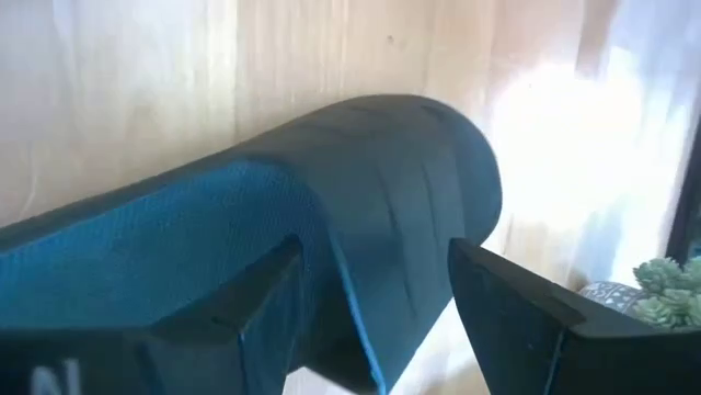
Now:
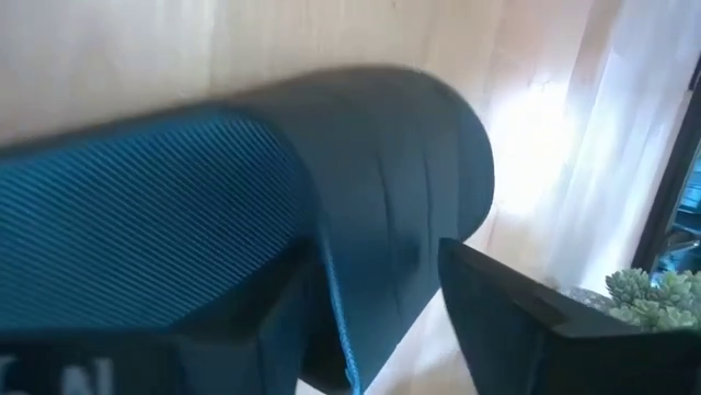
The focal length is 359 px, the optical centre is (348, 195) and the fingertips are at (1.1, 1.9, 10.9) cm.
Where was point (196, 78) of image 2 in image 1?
[223, 126]
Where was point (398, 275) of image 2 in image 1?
[412, 278]
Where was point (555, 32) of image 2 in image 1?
[552, 36]
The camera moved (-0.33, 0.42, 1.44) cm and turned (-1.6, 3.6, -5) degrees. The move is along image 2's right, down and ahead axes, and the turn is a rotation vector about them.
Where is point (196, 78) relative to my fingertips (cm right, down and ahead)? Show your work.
Match in image 1: (223, 126)
Lens distortion: small
Without the rotation = (223, 126) rotated by (1.6, -3.6, 5) degrees = (203, 102)
Parallax in y = 102 - 78 = 24 px
Pixels from centre = 102 - 195 = -93 px
Depth = (focal length · move down - pixels from centre · move ahead) / parallax = (359 · 0.42 - (-93) · 1.44) / 24 = (150.78 - (-133.92)) / 24 = 284.7 / 24 = 11.9 cm
Right of the camera = (x - centre x) · depth / focal length = (196 - 348) · 11.9 / 359 = -5.0 cm
Down from the camera = (y - centre y) · depth / focal length = (78 - 195) · 11.9 / 359 = -3.9 cm
From the fingertips = (right, down, depth) - fingertips = (-5.0, -3.9, 11.9) - (1.1, 1.9, 10.9) = (-6.1, -5.8, 1.0) cm
Would the fingertips close on that exact spot? no
